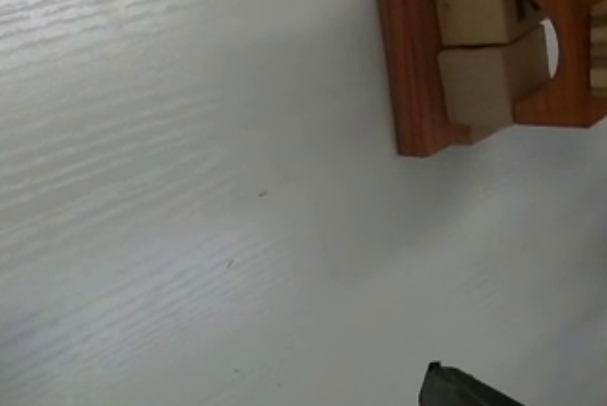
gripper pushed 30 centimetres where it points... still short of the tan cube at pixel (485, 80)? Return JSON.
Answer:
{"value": false}
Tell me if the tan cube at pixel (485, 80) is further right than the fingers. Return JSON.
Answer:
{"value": true}
